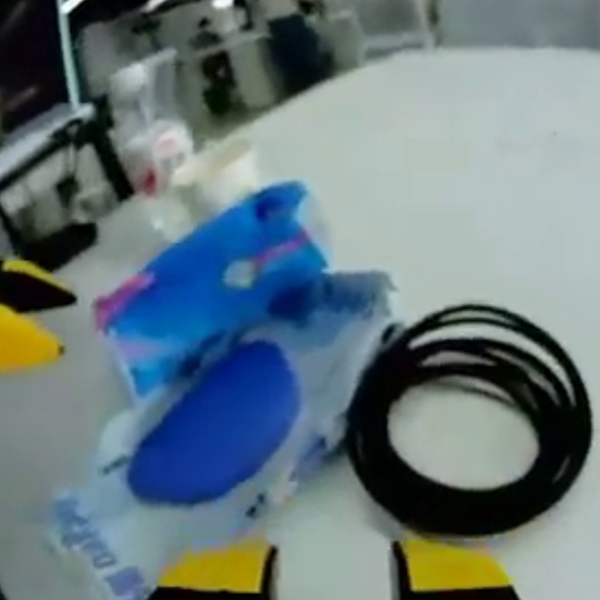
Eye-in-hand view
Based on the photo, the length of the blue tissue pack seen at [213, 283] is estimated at 133 mm.
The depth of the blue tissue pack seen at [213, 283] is 243 mm.
